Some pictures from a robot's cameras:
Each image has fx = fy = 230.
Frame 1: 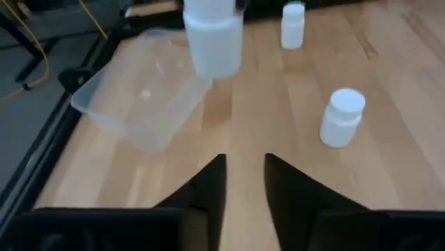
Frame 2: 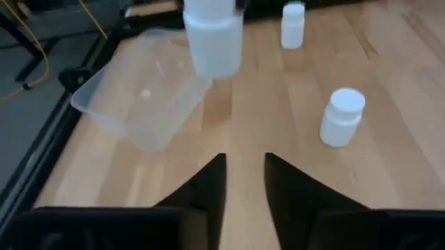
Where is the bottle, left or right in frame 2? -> Right.
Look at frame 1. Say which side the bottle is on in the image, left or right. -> Right.
